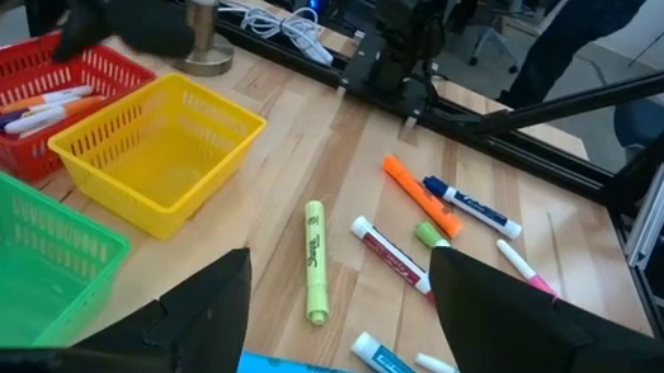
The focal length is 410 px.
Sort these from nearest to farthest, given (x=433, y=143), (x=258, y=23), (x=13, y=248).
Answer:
(x=13, y=248)
(x=433, y=143)
(x=258, y=23)

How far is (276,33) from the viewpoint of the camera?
0.621 m

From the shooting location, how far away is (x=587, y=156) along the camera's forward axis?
0.691 metres

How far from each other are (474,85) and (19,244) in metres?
2.997

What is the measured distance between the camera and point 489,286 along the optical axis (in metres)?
0.082

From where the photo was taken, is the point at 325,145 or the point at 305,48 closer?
the point at 325,145

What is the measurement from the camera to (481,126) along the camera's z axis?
58.3 cm

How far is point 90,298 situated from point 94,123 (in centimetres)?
15.7

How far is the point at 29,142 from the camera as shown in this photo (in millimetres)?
295

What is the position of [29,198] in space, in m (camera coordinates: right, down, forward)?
(-0.200, 0.008, 0.258)

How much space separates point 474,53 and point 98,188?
3.403 metres

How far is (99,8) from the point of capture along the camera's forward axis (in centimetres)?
27.7

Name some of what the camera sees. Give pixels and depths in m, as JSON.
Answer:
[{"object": "yellow-green highlighter", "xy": [314, 263], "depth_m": 0.346}, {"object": "orange marker", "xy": [411, 193], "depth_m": 0.470}]

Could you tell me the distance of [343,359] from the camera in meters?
0.310

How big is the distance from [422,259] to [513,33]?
351.2cm

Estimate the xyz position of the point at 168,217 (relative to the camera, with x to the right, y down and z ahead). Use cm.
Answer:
(-12.0, 2.3, 29.3)

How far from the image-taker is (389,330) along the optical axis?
0.342 m

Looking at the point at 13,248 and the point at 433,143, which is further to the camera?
the point at 433,143
